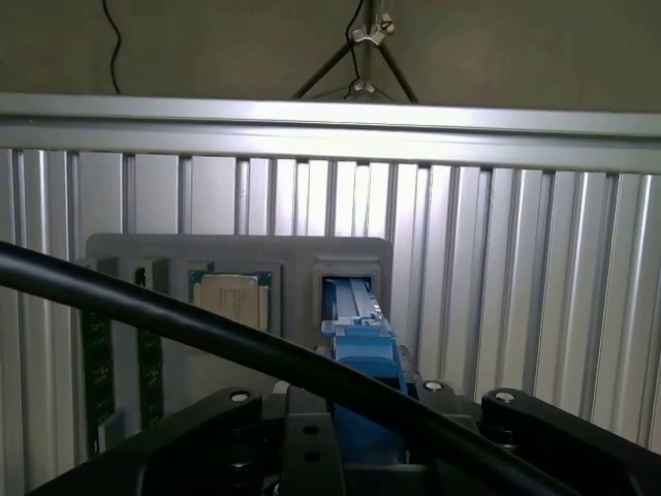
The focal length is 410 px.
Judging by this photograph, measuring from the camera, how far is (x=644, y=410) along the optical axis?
0.896ft

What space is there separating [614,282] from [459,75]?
981mm

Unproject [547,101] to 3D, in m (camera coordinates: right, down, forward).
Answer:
(0.591, -0.409, 1.092)

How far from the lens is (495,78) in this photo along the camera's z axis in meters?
1.094

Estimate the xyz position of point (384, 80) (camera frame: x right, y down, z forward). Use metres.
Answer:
(0.127, -0.403, 0.946)

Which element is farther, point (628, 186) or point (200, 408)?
point (628, 186)

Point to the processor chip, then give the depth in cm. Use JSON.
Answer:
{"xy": [232, 301], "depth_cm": 25.8}

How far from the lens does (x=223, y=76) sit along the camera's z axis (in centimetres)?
110.5

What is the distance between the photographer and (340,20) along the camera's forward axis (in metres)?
1.091

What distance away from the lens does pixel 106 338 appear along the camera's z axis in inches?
10.86

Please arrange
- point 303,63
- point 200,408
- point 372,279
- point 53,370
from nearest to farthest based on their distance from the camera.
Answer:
point 200,408
point 372,279
point 53,370
point 303,63

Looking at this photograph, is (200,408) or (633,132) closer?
(200,408)

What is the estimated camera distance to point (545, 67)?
109.1cm

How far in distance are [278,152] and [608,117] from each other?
21.4 centimetres

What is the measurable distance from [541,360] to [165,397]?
0.260 m

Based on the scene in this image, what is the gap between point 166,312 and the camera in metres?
0.072

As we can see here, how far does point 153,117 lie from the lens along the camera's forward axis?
270mm

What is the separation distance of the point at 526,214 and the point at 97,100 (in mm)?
296
